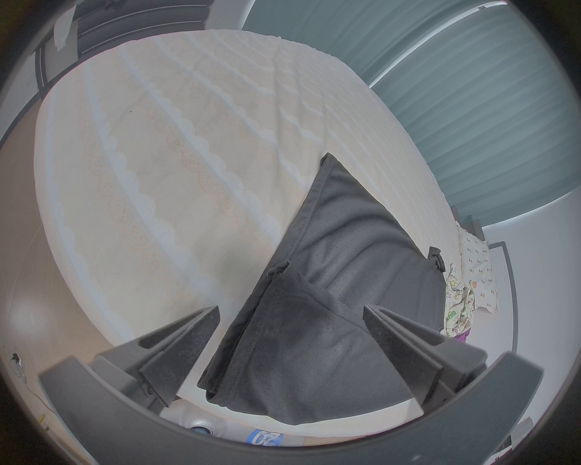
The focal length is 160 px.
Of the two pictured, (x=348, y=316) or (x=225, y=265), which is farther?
(x=348, y=316)

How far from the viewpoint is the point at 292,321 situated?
4.88 inches

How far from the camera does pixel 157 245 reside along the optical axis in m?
0.10

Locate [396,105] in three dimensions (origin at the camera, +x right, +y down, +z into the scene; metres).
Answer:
(0.896, -1.060, 0.924)

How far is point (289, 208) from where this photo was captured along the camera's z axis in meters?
0.17

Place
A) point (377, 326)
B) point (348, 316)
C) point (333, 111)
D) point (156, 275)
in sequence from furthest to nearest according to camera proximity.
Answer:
point (333, 111) → point (348, 316) → point (156, 275) → point (377, 326)

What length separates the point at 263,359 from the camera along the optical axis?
0.339 feet

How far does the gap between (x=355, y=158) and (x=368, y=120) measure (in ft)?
0.94

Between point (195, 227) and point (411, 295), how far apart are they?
14.56 inches

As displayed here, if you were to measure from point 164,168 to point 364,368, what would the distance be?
12.44 inches

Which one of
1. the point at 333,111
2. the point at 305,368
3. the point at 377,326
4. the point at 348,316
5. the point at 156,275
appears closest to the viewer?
the point at 377,326

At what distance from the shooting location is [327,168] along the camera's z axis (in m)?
0.19

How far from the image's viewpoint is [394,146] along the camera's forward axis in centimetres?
45.7

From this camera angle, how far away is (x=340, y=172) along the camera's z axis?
0.20 meters

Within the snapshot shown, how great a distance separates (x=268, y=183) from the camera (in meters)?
0.16

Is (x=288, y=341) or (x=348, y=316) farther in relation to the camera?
(x=348, y=316)

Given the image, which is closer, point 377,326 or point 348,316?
point 377,326

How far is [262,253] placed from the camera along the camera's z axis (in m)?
0.14

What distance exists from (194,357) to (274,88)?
348 millimetres

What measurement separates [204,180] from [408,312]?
14.95 inches

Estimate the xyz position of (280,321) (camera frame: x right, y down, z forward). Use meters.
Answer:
(-0.008, 0.073, 0.119)

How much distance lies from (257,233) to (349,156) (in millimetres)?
228

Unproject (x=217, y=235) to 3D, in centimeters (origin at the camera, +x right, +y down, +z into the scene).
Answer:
(-6.0, 0.2, 12.5)
